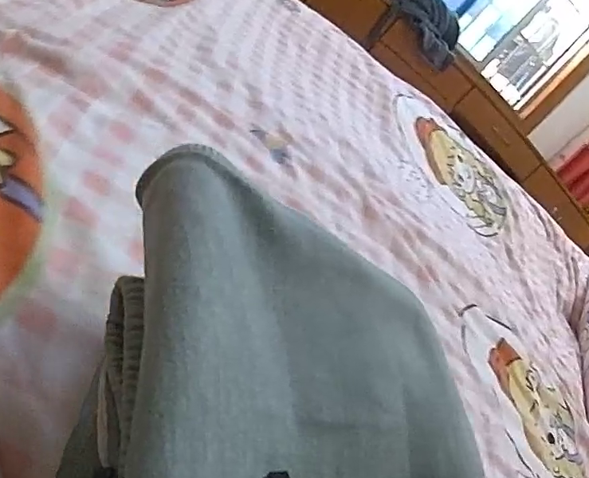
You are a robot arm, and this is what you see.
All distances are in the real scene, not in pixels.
<question>Measure the point at (174, 25) to the point at (175, 370), straight line.</question>
<answer>554mm</answer>
<question>Along the viewing direction, how far away is the pink checked cover at (208, 53)?</question>
<answer>555mm</answer>
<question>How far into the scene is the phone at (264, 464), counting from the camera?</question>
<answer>I don't see the phone anywhere in the frame.</answer>
<question>At what distance from the camera does the point at (471, 318) appear?</question>
<answer>560mm</answer>
